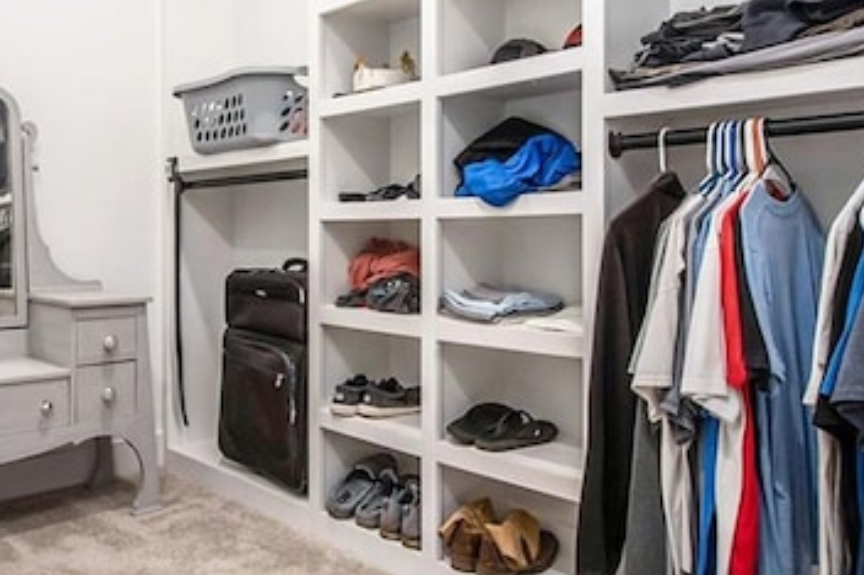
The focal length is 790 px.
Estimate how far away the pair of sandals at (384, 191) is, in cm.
247.3
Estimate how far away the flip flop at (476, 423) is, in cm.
221.7
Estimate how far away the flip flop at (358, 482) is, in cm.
255.3
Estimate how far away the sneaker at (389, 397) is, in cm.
251.8
